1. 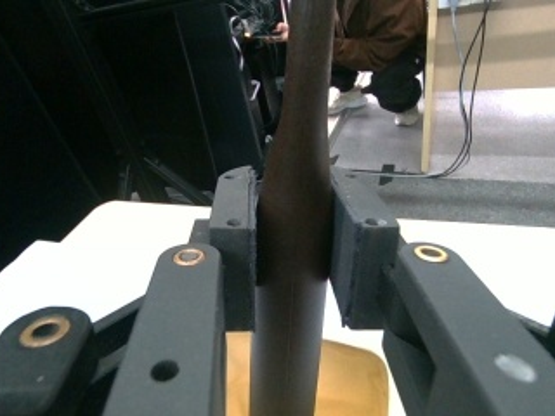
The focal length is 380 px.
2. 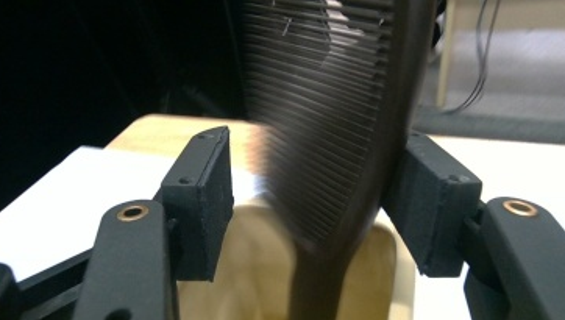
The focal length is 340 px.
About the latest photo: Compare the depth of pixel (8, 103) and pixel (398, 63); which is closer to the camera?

pixel (398, 63)

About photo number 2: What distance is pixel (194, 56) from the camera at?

1.28 meters

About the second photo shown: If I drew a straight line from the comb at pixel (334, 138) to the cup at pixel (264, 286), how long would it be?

0.11 meters

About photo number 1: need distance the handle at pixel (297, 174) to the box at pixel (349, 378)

0.10 meters

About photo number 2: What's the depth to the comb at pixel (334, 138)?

0.09 meters

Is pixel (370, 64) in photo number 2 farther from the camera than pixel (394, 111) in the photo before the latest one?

no

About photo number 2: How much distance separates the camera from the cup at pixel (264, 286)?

0.17 meters

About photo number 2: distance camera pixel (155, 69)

1.26 meters

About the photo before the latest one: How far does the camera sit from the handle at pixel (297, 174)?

0.09 meters

